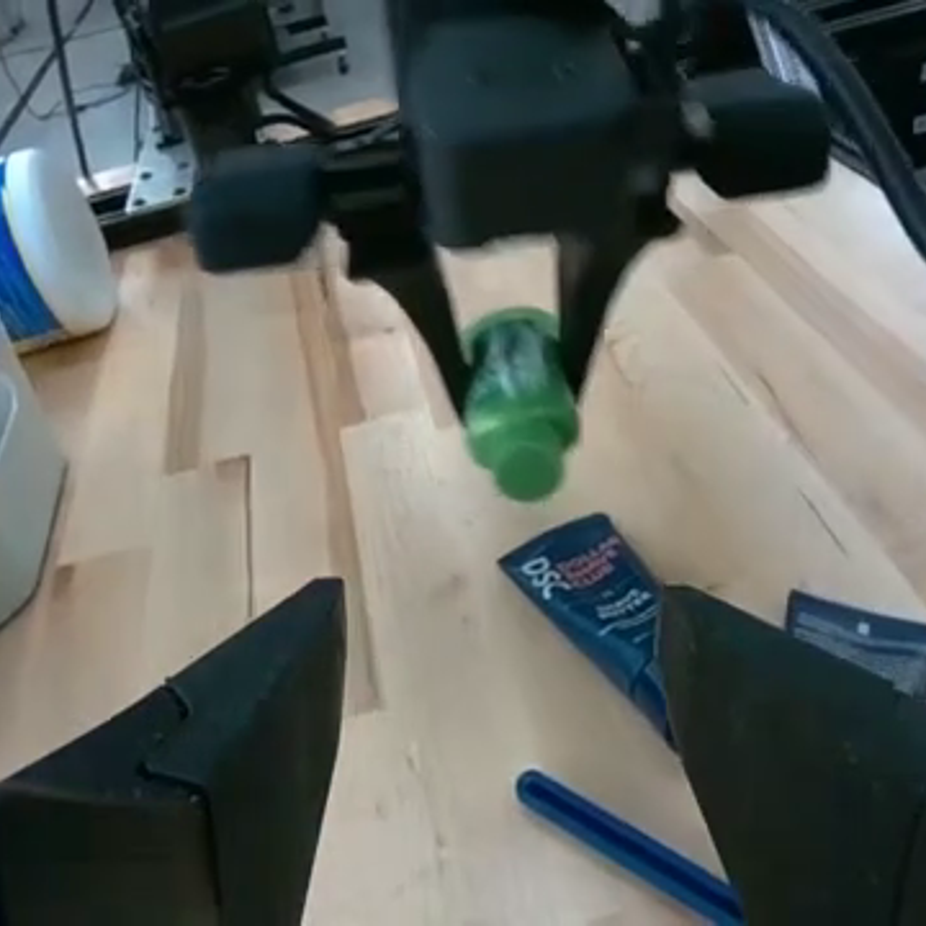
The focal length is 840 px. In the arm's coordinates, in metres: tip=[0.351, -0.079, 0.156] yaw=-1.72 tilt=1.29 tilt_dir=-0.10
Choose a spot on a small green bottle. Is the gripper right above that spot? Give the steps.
Small green bottle: at (518, 423)
Where the gripper would land: below the picture
Offset right in the picture ≈ 0.006 m
Offset up in the picture ≈ 0.140 m
Picture right, in the arm's axes = (cos(yaw), sin(yaw)) = (cos(-1.72), sin(-1.72)) = (-0.149, -0.989)
Picture up, in the arm's axes = (-sin(yaw), cos(yaw)) = (0.989, -0.149)
Move = offset right × picture right + offset up × picture up = 0.006 × (-0.149, -0.989) + 0.140 × (0.989, -0.149) = (0.138, -0.027) m
Target = tip + move = (0.351, -0.079) + (0.138, -0.027) = (0.489, -0.106) m
Distance to move = √(0.138² + (-0.027)²) = 0.141 m
Lined up (within 0.02 m)? 0.141 ≥ 0.02, so no
